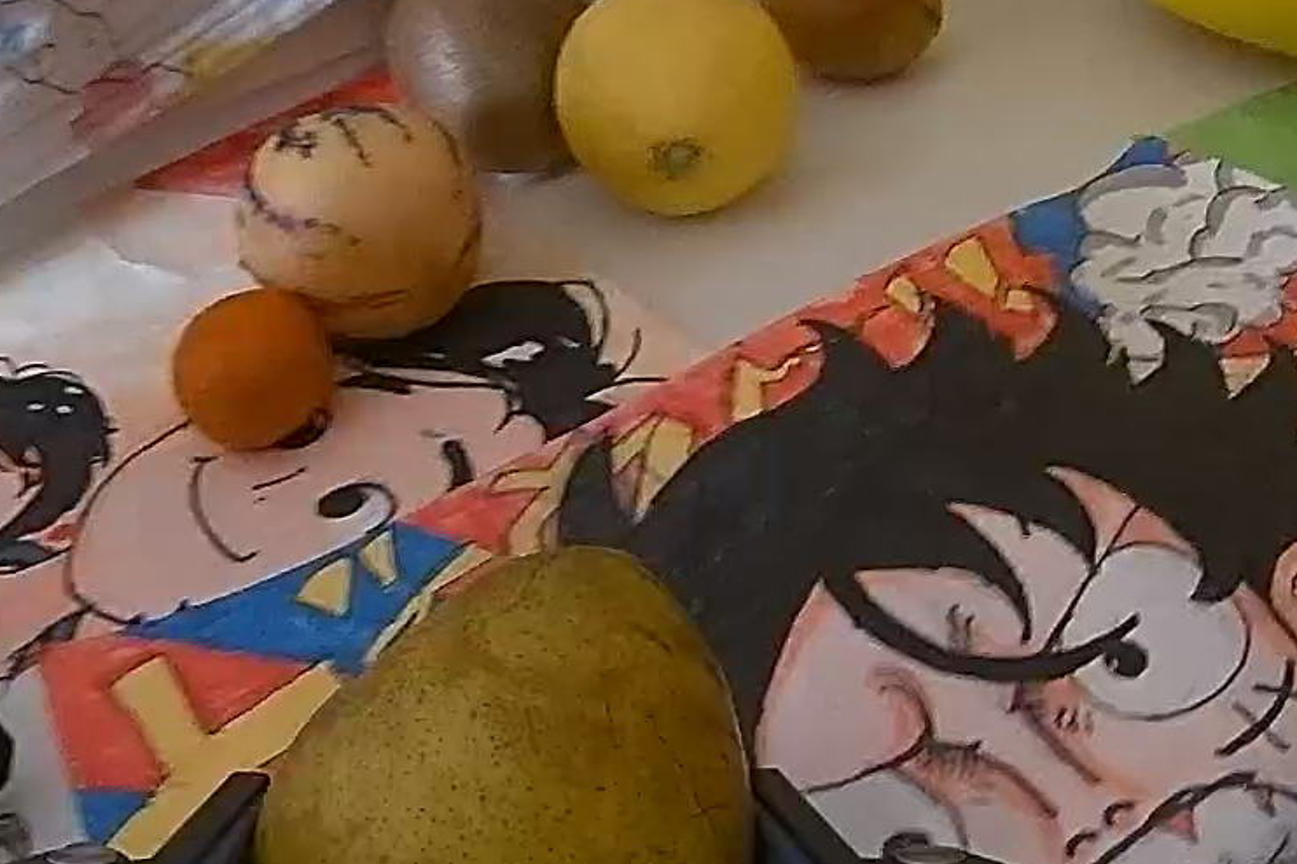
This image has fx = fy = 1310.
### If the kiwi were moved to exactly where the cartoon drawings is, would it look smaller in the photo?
no

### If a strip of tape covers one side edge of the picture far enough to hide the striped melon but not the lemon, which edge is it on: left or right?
left

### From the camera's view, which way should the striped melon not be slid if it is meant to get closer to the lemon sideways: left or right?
left

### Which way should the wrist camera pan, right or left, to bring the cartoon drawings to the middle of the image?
right

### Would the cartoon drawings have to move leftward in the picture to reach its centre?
yes

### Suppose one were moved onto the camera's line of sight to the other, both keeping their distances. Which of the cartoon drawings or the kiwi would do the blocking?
the cartoon drawings

